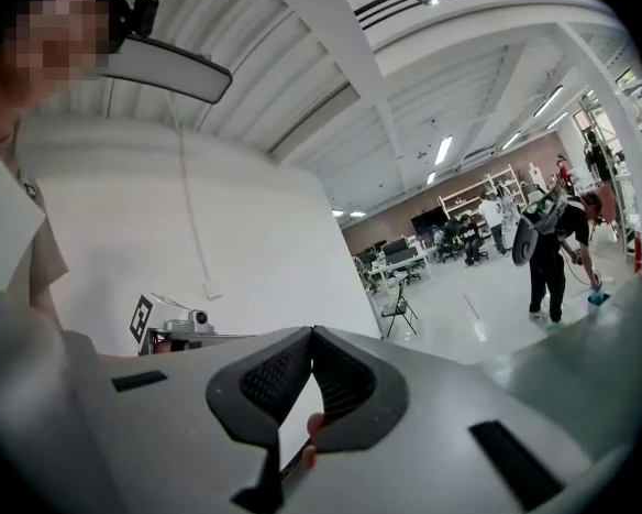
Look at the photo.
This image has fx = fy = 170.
[request] Please tell me the depth of the spot at [284, 94] as seen from the camera.
A) 1.59 metres
B) 0.98 metres
[reply] B
[request] Depth reading at the spot at [243, 122]?
A) 1.11 metres
B) 0.50 metres
[reply] A
[request] is the spot at [277, 212] more distant from the lens than the spot at [378, 237]
A) No
B) Yes
[reply] A
[request] Estimate how far from the lens the spot at [434, 225] is.
A) 4.71 metres
B) 3.13 metres
[reply] A
